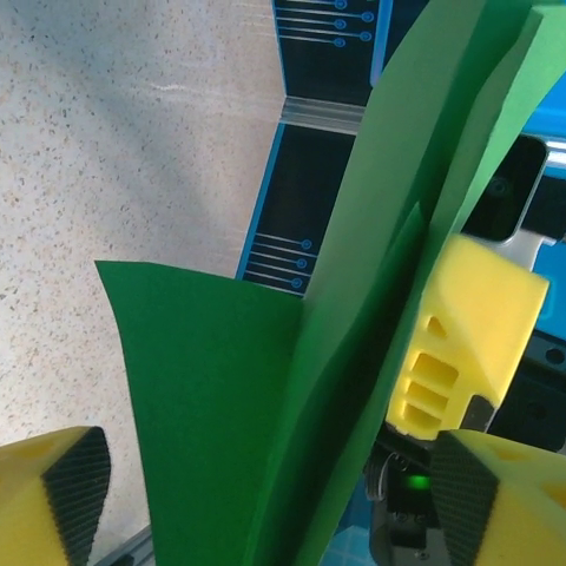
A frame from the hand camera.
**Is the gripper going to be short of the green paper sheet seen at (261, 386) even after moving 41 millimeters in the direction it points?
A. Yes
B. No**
B

